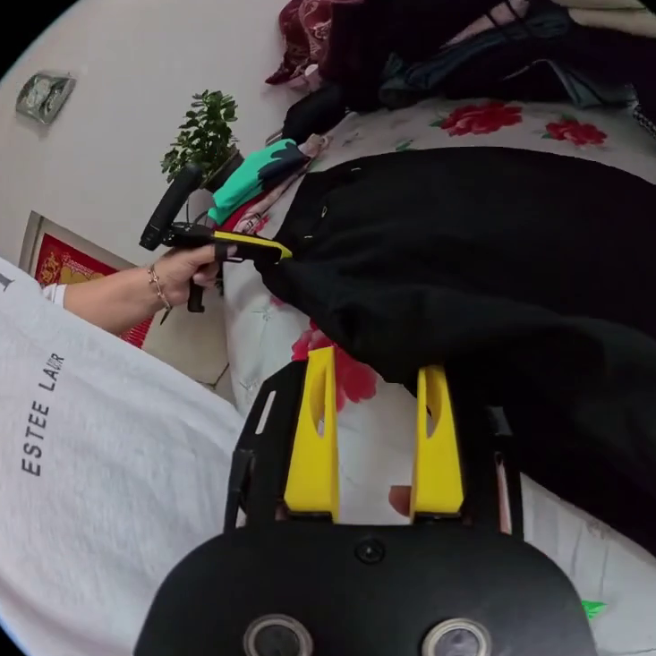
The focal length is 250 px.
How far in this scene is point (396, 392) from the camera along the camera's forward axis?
189 mm

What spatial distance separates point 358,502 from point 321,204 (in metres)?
0.386

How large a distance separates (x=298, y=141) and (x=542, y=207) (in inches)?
33.40

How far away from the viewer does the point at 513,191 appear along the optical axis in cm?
17.4

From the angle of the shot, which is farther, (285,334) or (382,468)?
(285,334)

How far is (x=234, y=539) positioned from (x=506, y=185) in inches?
11.73

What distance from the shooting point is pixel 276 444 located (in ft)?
0.245

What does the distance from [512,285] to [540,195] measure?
10.2 centimetres

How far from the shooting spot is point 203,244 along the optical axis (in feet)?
1.054

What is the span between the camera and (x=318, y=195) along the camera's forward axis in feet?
1.275

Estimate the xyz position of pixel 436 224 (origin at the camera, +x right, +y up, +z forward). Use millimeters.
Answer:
(96, 98, 208)

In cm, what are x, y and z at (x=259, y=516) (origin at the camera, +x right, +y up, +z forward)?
(-2.0, -4.9, 5.4)

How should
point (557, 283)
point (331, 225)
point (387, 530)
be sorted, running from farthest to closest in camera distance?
point (331, 225) > point (557, 283) > point (387, 530)

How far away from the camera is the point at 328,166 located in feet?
1.719

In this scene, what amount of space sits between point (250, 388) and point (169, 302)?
0.177 metres

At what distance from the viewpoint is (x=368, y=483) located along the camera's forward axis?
0.169 metres

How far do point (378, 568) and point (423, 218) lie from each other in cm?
25.6

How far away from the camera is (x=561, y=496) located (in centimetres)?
8.1

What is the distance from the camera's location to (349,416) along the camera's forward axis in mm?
208

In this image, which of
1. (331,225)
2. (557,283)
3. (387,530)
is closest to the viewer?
(387,530)

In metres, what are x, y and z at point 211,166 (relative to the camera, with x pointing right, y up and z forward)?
(-0.461, 0.625, 0.821)

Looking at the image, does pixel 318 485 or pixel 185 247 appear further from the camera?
pixel 185 247

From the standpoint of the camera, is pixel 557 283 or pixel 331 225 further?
pixel 331 225
